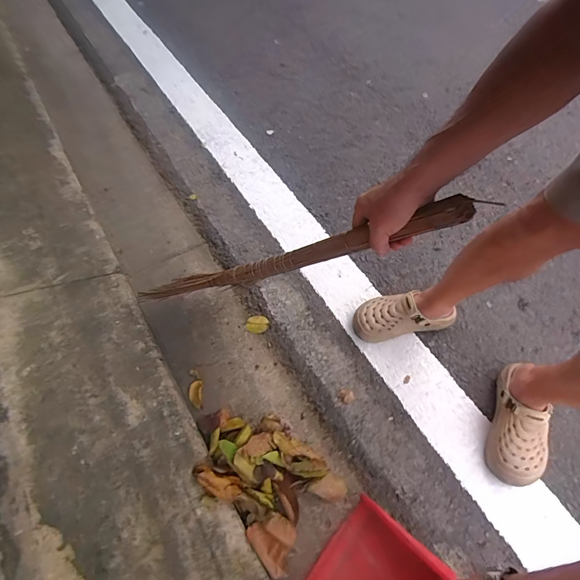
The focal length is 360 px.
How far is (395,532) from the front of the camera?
2.309ft

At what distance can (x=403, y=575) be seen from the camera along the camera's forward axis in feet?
2.131

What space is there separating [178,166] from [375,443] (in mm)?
1042

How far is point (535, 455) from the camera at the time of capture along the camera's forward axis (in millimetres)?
753

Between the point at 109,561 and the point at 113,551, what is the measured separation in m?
0.015

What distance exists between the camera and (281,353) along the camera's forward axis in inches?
36.73

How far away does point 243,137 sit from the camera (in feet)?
4.361

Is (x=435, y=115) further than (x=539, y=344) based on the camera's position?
Yes

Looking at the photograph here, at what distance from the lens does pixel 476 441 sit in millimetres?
814

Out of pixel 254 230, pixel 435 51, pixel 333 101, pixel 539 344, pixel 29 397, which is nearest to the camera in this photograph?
pixel 29 397

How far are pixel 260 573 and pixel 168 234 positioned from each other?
2.886ft

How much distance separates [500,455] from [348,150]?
103.0cm

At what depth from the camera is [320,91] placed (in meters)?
1.461

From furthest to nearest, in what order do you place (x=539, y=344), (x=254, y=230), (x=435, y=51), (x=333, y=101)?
(x=435, y=51)
(x=333, y=101)
(x=254, y=230)
(x=539, y=344)

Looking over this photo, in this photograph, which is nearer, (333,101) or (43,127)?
(43,127)

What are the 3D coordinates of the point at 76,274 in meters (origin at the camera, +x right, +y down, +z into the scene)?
(-0.559, -0.042, 0.946)

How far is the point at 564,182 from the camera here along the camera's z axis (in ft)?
1.688

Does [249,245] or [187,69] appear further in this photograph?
[187,69]

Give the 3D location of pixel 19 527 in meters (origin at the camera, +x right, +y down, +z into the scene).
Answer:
(-0.455, 0.401, 0.610)

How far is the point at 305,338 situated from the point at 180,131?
0.907 metres

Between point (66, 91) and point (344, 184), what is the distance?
111.8cm

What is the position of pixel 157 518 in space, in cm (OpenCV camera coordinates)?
(-24.9, 42.8, 67.8)

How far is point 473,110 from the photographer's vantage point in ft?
1.316
